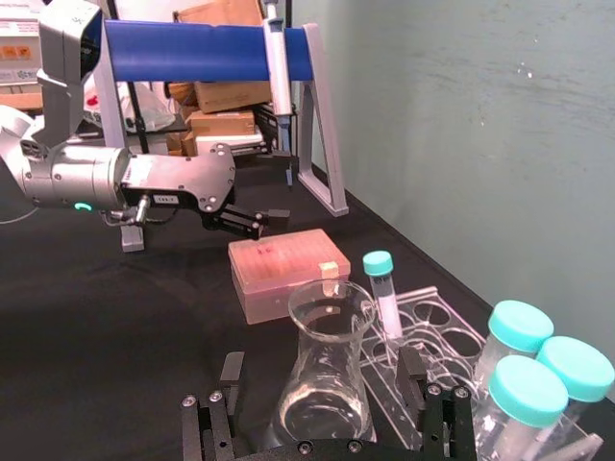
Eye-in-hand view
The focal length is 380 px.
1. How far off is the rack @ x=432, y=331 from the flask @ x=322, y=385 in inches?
6.7 inches
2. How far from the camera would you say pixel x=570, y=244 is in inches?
27.2 inches
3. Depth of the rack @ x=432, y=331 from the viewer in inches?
13.4 inches
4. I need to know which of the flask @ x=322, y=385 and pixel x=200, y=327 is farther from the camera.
Pixel x=200, y=327
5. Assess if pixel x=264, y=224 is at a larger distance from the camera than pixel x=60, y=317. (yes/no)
No
